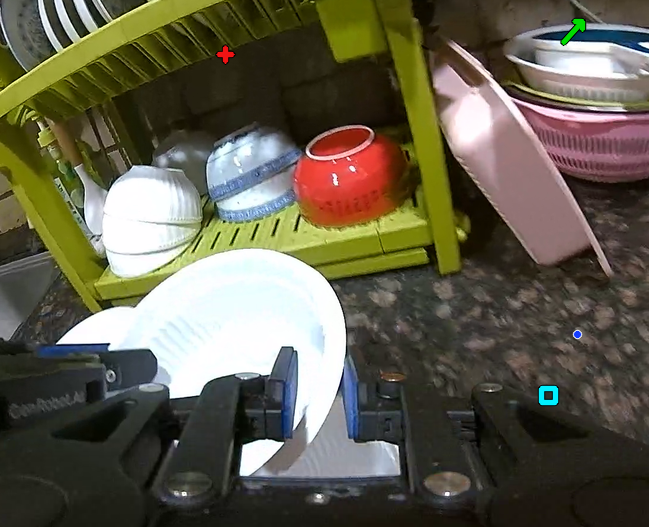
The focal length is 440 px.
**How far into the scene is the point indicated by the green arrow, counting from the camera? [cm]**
46.8 cm

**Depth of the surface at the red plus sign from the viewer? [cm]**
56.3 cm

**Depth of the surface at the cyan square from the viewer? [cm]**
26.6 cm

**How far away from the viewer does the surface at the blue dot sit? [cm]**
29.6 cm

